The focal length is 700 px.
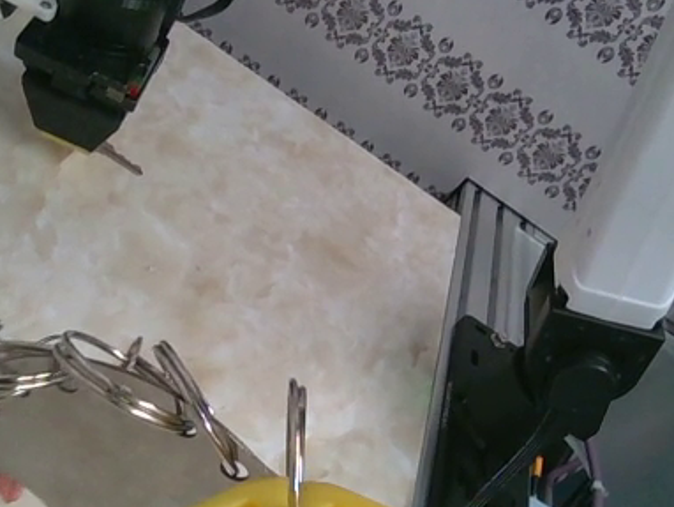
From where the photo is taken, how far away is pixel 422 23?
25.89 inches

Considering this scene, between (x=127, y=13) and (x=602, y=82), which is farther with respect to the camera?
(x=602, y=82)

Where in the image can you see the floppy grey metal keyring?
(297,442)

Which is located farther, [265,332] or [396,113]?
[396,113]

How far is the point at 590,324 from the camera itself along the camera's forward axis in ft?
1.277

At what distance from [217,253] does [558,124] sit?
1.261 ft

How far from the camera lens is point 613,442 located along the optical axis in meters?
0.573

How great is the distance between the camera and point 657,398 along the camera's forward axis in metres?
0.655

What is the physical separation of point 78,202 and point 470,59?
0.404 m

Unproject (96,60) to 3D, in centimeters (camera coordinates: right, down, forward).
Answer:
(-12.8, -10.3, 36.3)

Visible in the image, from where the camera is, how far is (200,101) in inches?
22.25

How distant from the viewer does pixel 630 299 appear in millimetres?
380

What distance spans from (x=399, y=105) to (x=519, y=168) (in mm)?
137

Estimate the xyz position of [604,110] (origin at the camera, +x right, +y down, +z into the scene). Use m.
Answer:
(0.248, -0.133, 0.664)

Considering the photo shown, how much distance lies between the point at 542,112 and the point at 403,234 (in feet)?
0.645

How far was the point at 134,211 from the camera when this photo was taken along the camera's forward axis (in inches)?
17.58

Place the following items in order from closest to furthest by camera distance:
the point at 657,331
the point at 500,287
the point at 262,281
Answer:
the point at 657,331 < the point at 262,281 < the point at 500,287

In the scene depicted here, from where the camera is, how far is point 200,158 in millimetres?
518
